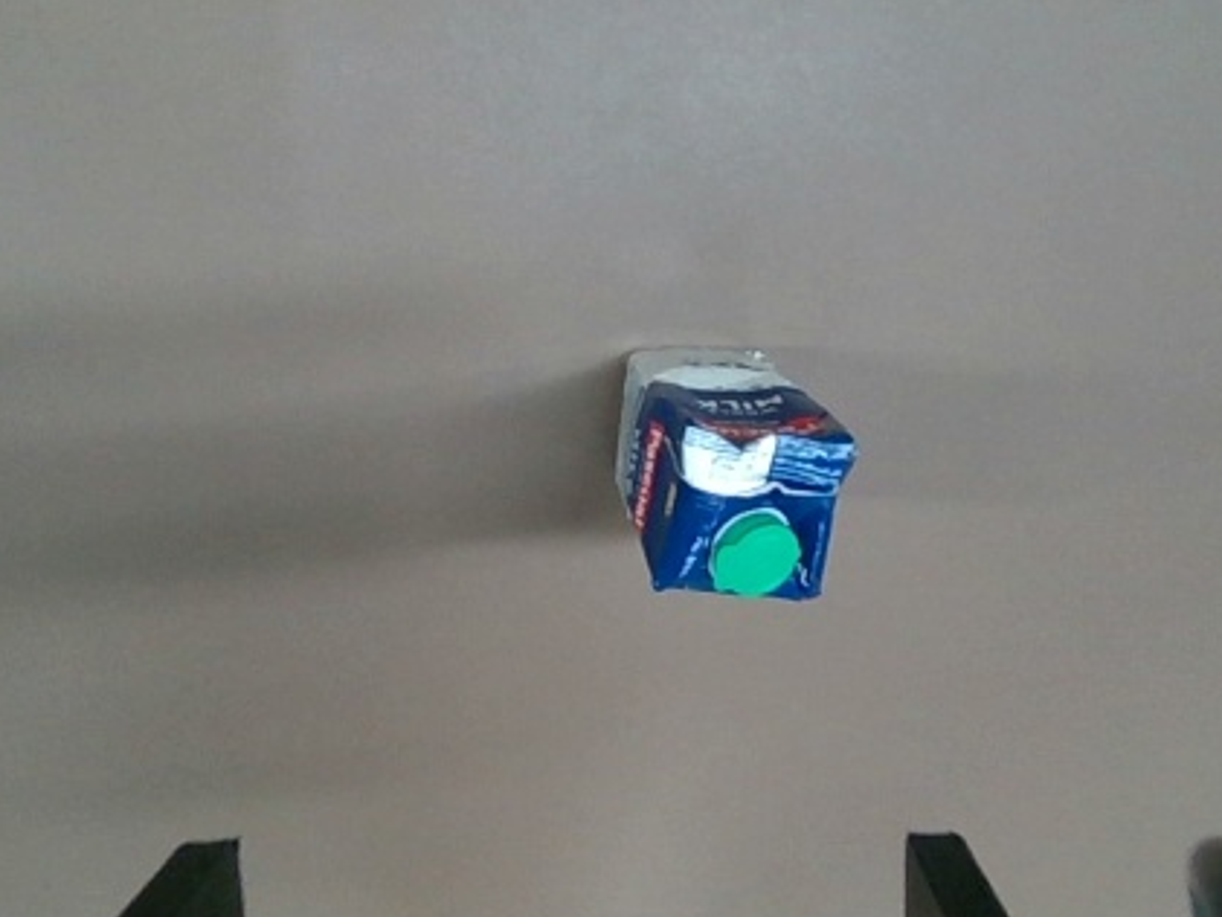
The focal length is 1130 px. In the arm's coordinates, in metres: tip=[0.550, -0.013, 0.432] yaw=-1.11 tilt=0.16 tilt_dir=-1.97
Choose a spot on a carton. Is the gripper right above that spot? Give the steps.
Carton: at (738, 483)
Spot straight below the gripper: (533, 368)
Offset right in the image: about 0.070 m
Offset up in the image: about -0.010 m
Image right, in the arm's axes = (cos(yaw), sin(yaw)) = (cos(-1.11), sin(-1.11)) = (0.445, -0.896)
Image up, in the arm's axes = (-sin(yaw), cos(yaw)) = (0.896, 0.445)
Move = offset right * image right + offset up * image up = 0.070 * (0.445, -0.896) + (-0.010) * (0.896, 0.445) = (0.022, -0.067) m
New position = tip + move = (0.550, -0.013) + (0.022, -0.067) = (0.572, -0.080) m
Distance to move = sqrt(0.022^2 + (-0.067)^2) = 0.071 m
Lined up (within 0.02 m)? 0.071 >= 0.02, so no
